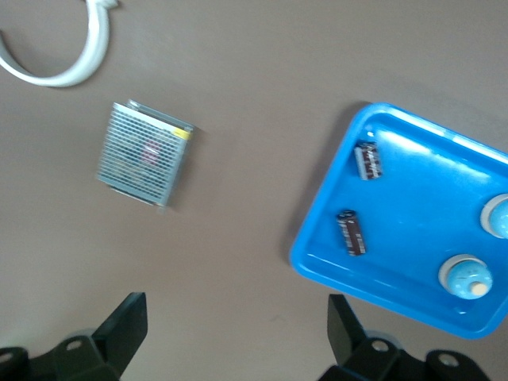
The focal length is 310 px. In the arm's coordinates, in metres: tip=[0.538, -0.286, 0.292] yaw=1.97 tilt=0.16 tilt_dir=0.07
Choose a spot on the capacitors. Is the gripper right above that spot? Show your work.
Capacitors: at (351, 232)
Going straight down, the gripper lands at: (259, 188)
Gap right in the image ≈ 0.129 m
Gap up in the image ≈ -0.058 m
Image right, in the arm's axes = (cos(yaw), sin(yaw)) = (cos(1.97), sin(1.97)) = (-0.389, 0.921)
Image up, in the arm's axes = (-sin(yaw), cos(yaw)) = (-0.921, -0.389)
Move = gap right × image right + gap up × image up = 0.129 × (-0.389, 0.921) + (-0.058) × (-0.921, -0.389) = (0.003, 0.141) m
Goal = tip + move = (0.538, -0.286) + (0.003, 0.141) = (0.541, -0.145) m
Distance to move = √(0.003² + 0.141²) = 0.141 m
Lined up (within 0.02 m)? 0.141 ≥ 0.02, so no
